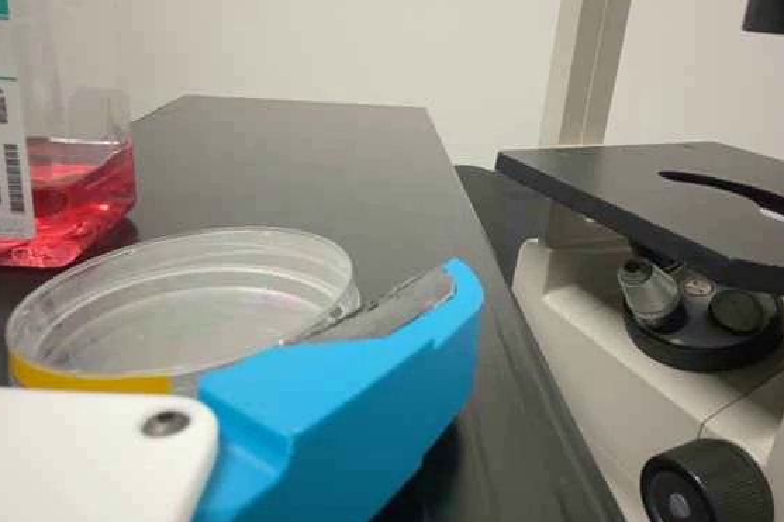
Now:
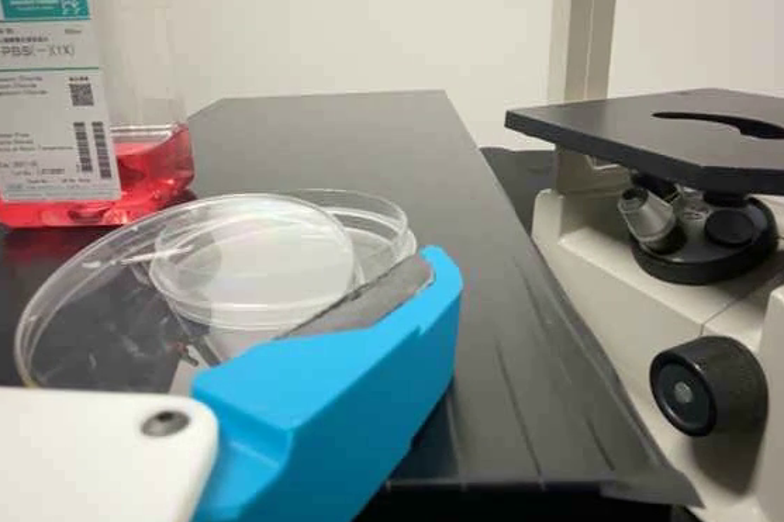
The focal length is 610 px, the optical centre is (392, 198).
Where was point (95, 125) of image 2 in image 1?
[7, 148]
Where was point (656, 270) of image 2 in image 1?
[650, 348]
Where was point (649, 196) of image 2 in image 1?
[654, 270]
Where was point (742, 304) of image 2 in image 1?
[747, 403]
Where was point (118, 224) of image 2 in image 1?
[30, 269]
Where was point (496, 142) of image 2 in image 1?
[471, 159]
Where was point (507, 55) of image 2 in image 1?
[491, 72]
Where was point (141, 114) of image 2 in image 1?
[69, 133]
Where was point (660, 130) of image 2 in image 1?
[674, 200]
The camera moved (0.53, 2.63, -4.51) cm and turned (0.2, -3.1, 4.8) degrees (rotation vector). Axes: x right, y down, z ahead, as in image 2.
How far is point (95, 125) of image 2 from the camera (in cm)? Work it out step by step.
Same point in image 1: (7, 148)
Lens distortion: small
Corrected for the turn = (7, 148) rotated by (-0.2, 3.1, -4.8) degrees = (49, 182)
Parallax in y = 182 - 125 = 57 px
Pixels from centre = 182 - 198 = -16 px
Depth = (focal length * move down - pixels from centre * move ahead) / parallax = (610 * 2.63 - (-16) * (-4.51)) / 57 = (1604.3 - 72.16) / 57 = 1532.14 / 57 = 26.9 cm
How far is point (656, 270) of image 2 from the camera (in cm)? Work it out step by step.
Same point in image 1: (650, 348)
Lens distortion: small
Corrected for the turn = (650, 348) rotated by (-0.2, 3.1, -4.8) degrees = (702, 330)
Parallax in y = 330 - 270 = 60 px
Pixels from centre = 330 - 198 = 132 px
Depth = (focal length * move down - pixels from centre * move ahead) / parallax = (610 * 2.63 - 132 * (-4.51)) / 60 = (1604.3 - (-595.32)) / 60 = 2199.62 / 60 = 36.7 cm
